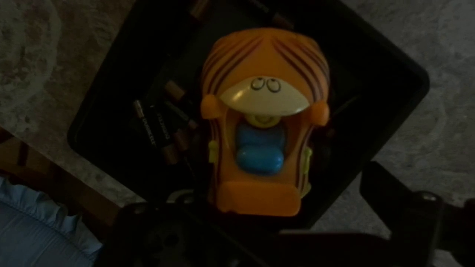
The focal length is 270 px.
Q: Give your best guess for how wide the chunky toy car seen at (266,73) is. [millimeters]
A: ~69 millimeters.
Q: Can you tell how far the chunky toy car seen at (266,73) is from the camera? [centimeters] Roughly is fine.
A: ~15 centimeters.
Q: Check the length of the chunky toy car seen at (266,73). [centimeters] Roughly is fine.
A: ~11 centimeters.
